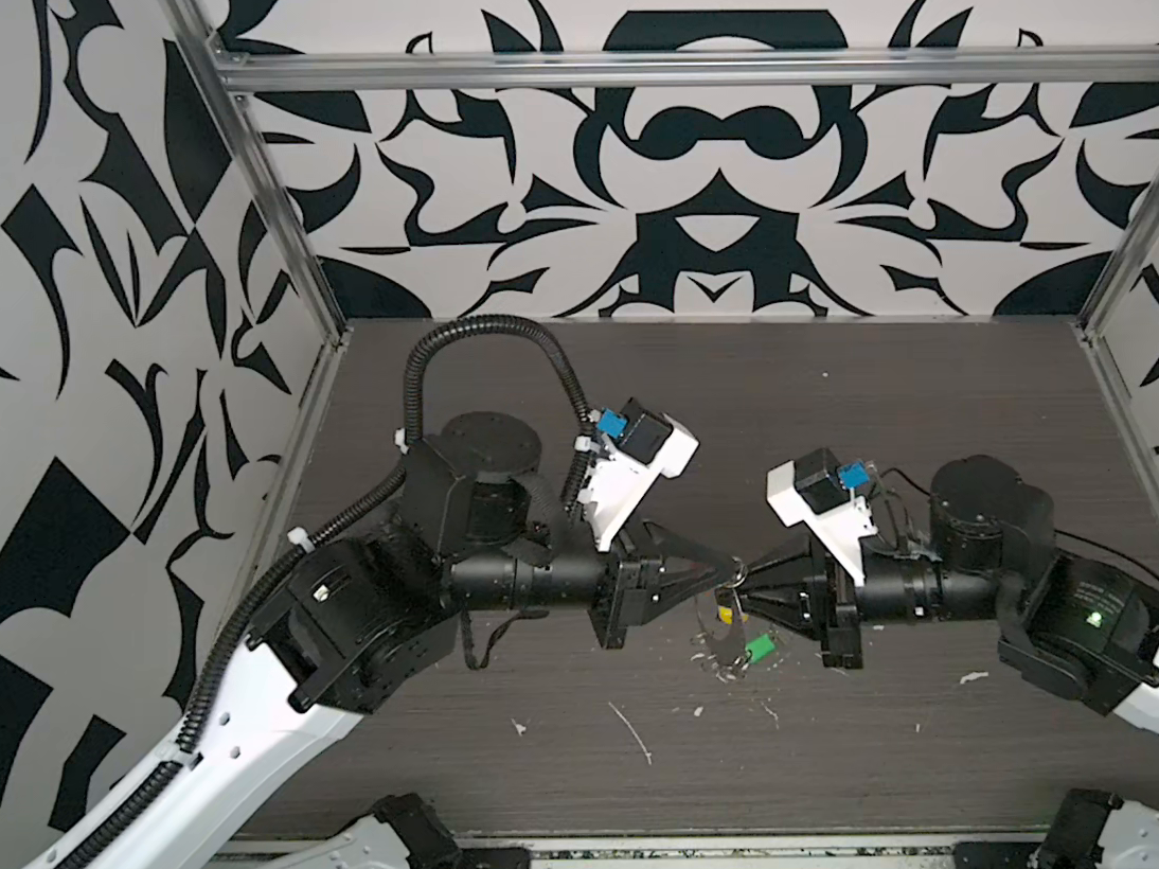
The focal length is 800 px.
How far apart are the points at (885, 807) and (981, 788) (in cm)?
10.3
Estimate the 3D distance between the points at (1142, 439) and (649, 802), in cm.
85.7
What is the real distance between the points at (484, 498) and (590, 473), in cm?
8.0
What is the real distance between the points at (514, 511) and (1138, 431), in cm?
104.4
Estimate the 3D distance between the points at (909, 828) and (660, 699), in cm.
27.9
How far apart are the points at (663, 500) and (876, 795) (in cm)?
50.6
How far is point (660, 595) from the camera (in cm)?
54.4
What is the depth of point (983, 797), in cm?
81.1
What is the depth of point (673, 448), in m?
0.502
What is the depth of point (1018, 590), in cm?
49.2
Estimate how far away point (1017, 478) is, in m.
0.490
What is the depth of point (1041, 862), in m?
0.687
